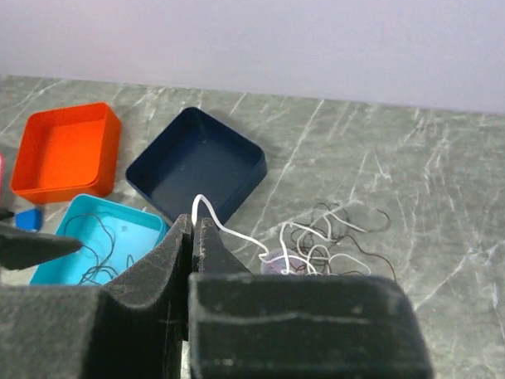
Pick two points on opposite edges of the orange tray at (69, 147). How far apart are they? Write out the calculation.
True span ≈ 20.3 cm
Edge pixels: (17, 159), (118, 148)
Span in pixels = sqrt((118 - 17)^2 + (159 - 148)^2) = 102 px
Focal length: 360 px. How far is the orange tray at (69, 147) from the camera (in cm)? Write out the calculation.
Distance from the camera = focal length * true span / span in pixels = 360 * 20.3 / 102 = 71.6 cm
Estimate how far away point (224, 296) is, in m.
0.033
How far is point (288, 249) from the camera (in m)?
0.569
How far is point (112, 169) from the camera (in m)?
0.690
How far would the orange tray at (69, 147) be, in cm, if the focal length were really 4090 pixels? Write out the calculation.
Distance from the camera = focal length * true span / span in pixels = 4090 * 20.3 / 102 = 814.0 cm
